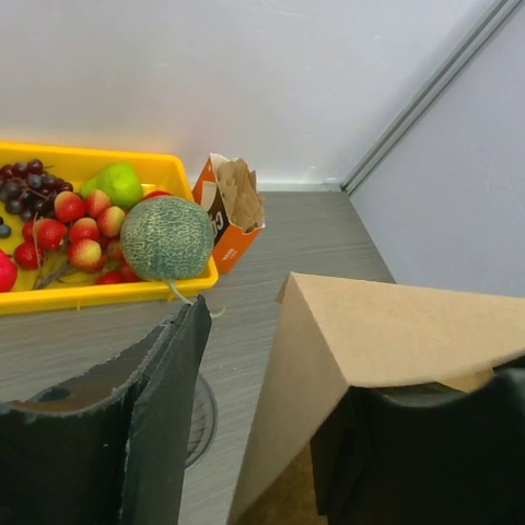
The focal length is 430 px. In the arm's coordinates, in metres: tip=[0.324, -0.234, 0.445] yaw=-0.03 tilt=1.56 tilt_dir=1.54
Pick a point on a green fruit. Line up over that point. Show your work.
Green fruit: at (166, 234)
Going straight down, the gripper lands at: (84, 514)
Gap right in the image ≈ 0.009 m
Gap up in the image ≈ 0.272 m
Image right, in the arm's axes = (cos(yaw), sin(yaw)) = (cos(-0.03), sin(-0.03)) = (1.000, -0.030)
Image up, in the arm's axes = (-sin(yaw), cos(yaw)) = (0.030, 1.000)
Move = gap right × image right + gap up × image up = 0.009 × (1.000, -0.030) + 0.272 × (0.030, 1.000) = (0.017, 0.272) m
New position = tip + move = (0.324, -0.234) + (0.017, 0.272) = (0.341, 0.038) m
Length of the move = √(0.017² + 0.272²) = 0.273 m
Already lined up (within 0.02 m)? 0.273 ≥ 0.02, so no
